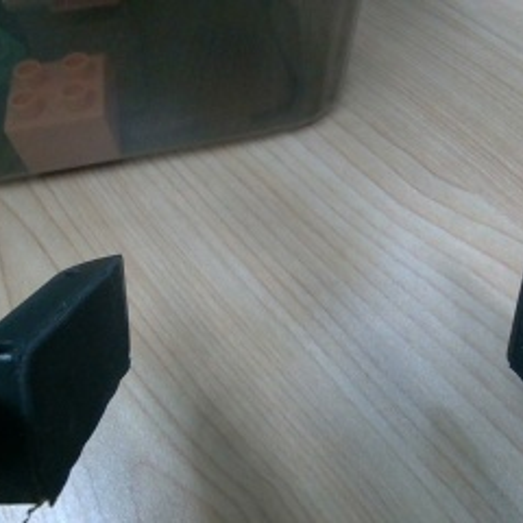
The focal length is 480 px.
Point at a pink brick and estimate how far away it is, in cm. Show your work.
Position in the image: (62, 125)
Edges: (5, 121), (113, 103)
Apparent size = √((113 − 5)² + (121 − 103)²) = 109 px
Real size ≈ 3.3 cm
Depth = focal length × real size / apparent size = 480 × 3.3 / 109 = 14.5 cm
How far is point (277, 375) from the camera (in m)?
0.123
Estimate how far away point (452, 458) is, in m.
0.111
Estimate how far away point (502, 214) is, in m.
0.152
